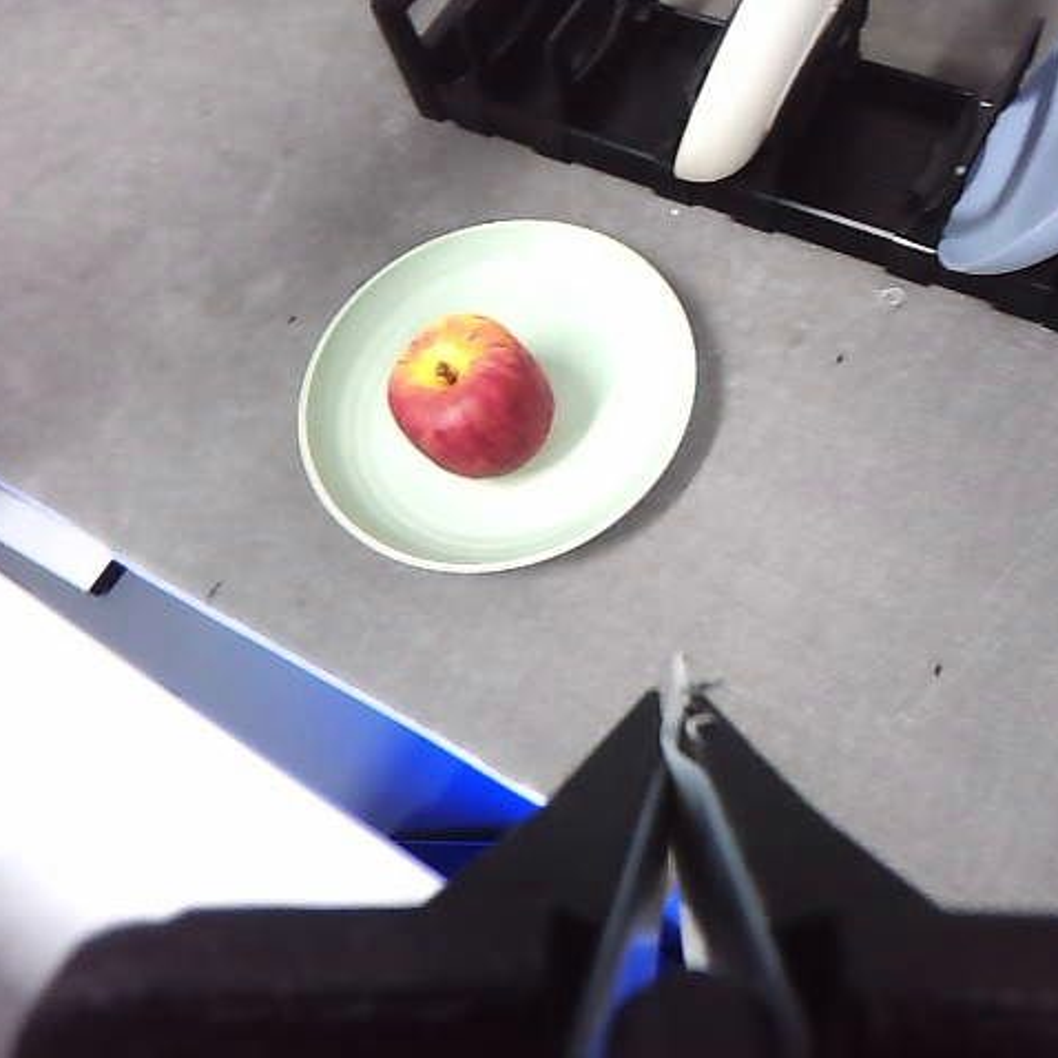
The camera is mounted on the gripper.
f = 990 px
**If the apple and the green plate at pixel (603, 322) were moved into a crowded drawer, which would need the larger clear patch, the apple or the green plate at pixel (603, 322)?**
the green plate

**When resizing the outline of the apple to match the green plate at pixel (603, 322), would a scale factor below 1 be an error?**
yes

